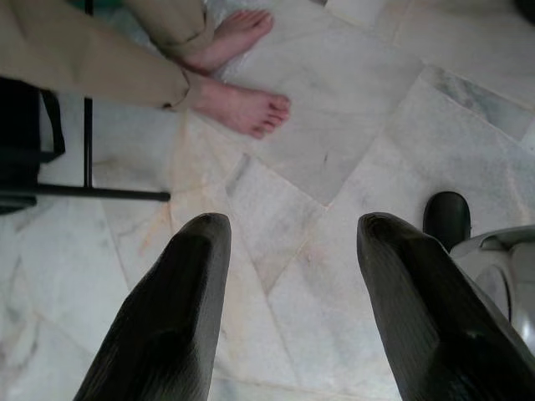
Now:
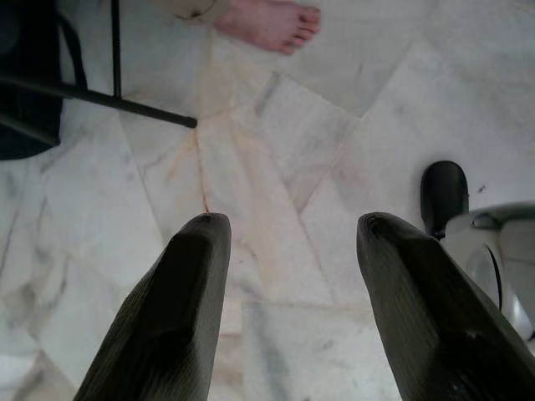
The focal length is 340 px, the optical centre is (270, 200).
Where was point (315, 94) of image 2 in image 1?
[283, 180]
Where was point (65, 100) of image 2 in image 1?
[43, 161]
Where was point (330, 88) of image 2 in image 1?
[298, 175]
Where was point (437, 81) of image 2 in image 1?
[398, 176]
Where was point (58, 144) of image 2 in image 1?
[34, 204]
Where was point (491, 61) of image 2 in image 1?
[447, 162]
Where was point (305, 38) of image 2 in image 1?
[275, 124]
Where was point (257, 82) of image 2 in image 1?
[229, 163]
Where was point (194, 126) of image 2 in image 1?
[167, 199]
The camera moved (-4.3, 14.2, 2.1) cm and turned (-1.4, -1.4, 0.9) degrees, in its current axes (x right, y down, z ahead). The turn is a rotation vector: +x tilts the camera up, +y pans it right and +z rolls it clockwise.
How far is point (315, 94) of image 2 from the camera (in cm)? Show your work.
In image 1: (283, 180)
Lens distortion: small
With the camera's turn undone = (283, 180) rotated by (1.4, 1.4, -0.9) degrees = (291, 171)
Disparity in y = 171 − 94 = 77 px
Pixels from centre = 171 − 200 = -29 px
Depth = (focal length × move down − pixels from centre × move ahead) / disparity = (340 × 14.2 − (-29) × 2.1) / 77 = (4828 − (-60.9)) / 77 = 4888.9 / 77 = 63.5 cm
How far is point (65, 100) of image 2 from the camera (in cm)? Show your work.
In image 1: (43, 161)
Lens distortion: small
With the camera's turn undone = (43, 161) rotated by (1.4, 1.4, -0.9) degrees = (54, 157)
Disparity in y = 157 − 100 = 57 px
Pixels from centre = 157 − 200 = -43 px
Depth = (focal length × move down − pixels from centre × move ahead) / disparity = (340 × 14.2 − (-43) × 2.1) / 57 = (4828 − (-90.3)) / 57 = 4918.3 / 57 = 86.3 cm
